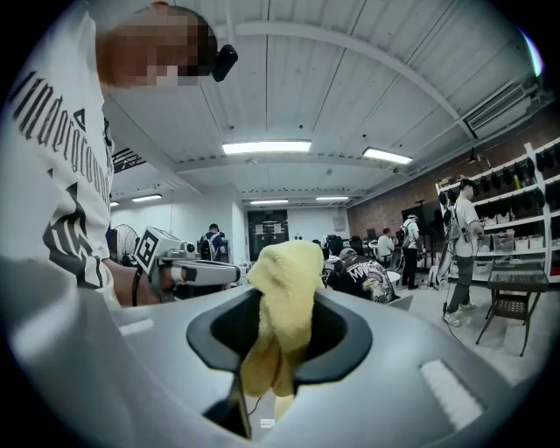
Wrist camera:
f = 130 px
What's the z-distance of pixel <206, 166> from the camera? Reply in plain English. Pixel <206, 166> sits 91.9 inches from the camera.
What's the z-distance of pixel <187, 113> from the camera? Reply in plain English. Pixel <187, 113> sits 50.5 inches from the camera.
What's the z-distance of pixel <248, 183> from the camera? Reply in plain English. Pixel <248, 183> sits 151.1 inches from the camera.
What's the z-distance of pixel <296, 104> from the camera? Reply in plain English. Pixel <296, 104> sits 56.2 inches from the camera.
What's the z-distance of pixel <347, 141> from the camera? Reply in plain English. Pixel <347, 141> sits 84.5 inches from the camera.
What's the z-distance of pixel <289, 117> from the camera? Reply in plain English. Pixel <289, 117> sits 65.1 inches from the camera.
